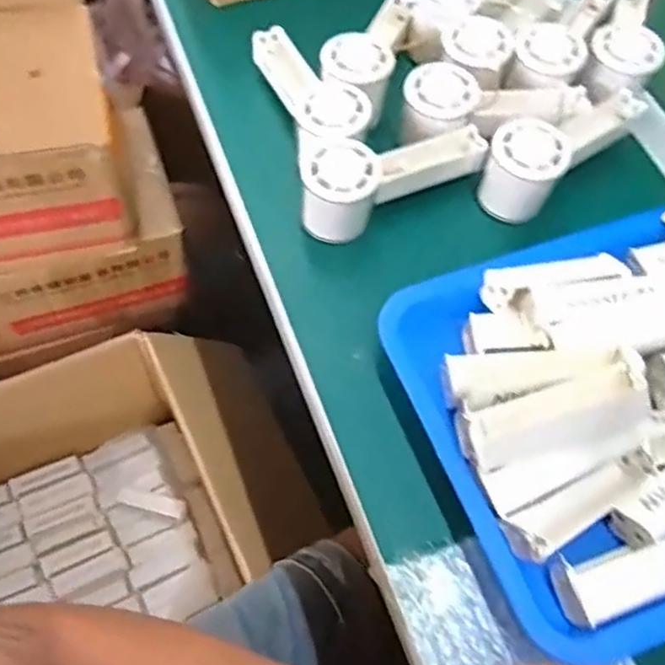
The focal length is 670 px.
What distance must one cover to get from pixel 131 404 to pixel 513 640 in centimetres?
72.3

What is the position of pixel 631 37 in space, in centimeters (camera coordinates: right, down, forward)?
(24.9, -24.5, 59.3)

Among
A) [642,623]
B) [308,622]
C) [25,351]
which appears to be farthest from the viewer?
[25,351]

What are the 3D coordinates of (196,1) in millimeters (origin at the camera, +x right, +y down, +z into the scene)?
(-135, -324, 675)

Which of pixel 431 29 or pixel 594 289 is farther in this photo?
pixel 431 29

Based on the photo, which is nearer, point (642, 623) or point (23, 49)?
point (642, 623)

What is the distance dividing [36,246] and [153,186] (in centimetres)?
17.1

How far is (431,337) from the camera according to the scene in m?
0.472

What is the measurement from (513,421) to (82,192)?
503mm

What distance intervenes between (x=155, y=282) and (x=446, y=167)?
1.540ft

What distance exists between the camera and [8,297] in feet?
2.572

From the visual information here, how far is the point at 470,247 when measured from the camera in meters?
0.588

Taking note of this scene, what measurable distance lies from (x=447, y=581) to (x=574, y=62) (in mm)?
431

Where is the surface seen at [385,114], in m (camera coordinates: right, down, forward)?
(0.045, -0.188, 0.596)

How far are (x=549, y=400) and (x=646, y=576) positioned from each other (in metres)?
0.118

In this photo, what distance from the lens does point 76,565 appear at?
92.2 cm

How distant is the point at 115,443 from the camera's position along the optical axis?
101.4 centimetres

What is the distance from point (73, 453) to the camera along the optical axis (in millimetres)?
994

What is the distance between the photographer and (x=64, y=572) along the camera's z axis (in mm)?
917

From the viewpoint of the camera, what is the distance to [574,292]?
464mm

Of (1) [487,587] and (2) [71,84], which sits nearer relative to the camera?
(1) [487,587]

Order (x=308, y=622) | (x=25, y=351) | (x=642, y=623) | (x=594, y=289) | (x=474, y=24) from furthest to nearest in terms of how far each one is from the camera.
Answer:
(x=25, y=351) → (x=308, y=622) → (x=474, y=24) → (x=594, y=289) → (x=642, y=623)

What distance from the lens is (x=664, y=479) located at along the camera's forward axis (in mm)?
426
